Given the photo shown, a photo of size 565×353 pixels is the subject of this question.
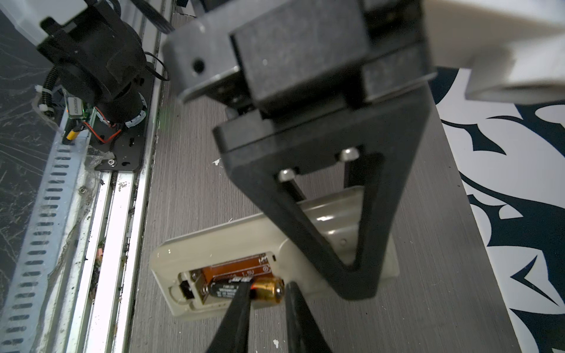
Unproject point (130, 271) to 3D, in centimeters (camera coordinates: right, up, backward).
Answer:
(-19.3, -11.9, -27.4)

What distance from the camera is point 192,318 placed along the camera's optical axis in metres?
0.12

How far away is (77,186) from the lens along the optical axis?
28.3 cm

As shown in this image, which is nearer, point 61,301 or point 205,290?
point 205,290

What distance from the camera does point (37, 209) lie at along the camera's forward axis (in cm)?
26.3

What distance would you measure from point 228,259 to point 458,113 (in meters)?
0.73

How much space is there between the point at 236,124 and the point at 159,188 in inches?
11.90

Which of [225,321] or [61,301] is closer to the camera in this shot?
[225,321]

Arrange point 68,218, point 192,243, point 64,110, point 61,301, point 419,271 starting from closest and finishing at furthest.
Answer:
point 192,243 < point 61,301 < point 68,218 < point 64,110 < point 419,271

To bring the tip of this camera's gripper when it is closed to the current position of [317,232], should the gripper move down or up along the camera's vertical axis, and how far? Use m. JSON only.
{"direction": "up", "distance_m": 0.030}

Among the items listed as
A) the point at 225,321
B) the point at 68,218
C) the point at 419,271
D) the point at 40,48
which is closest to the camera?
the point at 225,321

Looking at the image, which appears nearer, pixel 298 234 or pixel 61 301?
pixel 298 234

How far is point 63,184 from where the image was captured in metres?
0.28

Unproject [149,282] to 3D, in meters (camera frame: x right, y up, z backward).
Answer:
(-0.167, -0.135, -0.276)

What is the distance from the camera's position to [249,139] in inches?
2.53

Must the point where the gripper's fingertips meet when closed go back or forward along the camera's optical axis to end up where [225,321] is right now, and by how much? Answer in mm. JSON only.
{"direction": "back", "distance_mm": 26}

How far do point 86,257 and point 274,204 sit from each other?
12.74 inches

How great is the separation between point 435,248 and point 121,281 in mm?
577

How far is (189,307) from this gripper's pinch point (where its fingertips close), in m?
0.05

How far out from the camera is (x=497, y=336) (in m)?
0.40

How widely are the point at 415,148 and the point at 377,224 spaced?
0.093 feet

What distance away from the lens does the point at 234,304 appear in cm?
7.6

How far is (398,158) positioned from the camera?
0.06 m

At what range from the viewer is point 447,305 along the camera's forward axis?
1.269ft

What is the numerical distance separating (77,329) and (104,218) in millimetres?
127

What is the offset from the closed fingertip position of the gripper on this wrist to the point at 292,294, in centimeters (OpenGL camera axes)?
(1.0, 0.5, 1.2)

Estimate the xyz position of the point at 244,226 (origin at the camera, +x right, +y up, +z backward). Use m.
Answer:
(-0.013, -0.023, -0.103)
